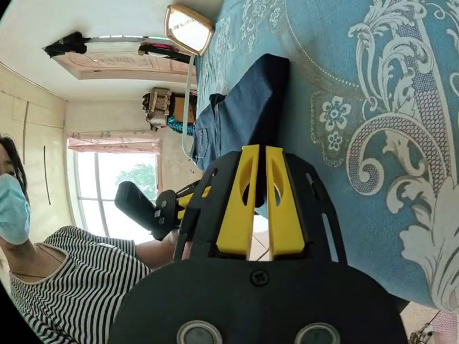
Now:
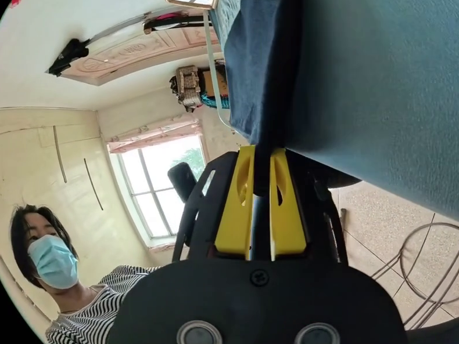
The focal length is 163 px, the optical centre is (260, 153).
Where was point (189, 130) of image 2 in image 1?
[149, 147]
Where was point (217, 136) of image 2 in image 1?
[173, 159]
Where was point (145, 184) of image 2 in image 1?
[94, 190]
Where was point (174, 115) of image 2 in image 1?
[137, 129]
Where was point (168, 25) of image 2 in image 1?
[159, 54]
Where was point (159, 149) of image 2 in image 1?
[115, 158]
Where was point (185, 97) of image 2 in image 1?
[153, 116]
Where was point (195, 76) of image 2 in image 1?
[167, 100]
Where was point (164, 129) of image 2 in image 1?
[125, 140]
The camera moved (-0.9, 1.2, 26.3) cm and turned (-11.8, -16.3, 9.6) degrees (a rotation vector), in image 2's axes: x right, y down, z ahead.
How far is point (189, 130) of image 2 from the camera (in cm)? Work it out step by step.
Same point in image 1: (149, 147)
Lens distortion: too large to triangulate
Depth by eye ≈ 302.8 cm
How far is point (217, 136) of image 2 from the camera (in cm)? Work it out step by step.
Same point in image 1: (173, 159)
Lens distortion: too large to triangulate
Depth by eye ≈ 330.2 cm
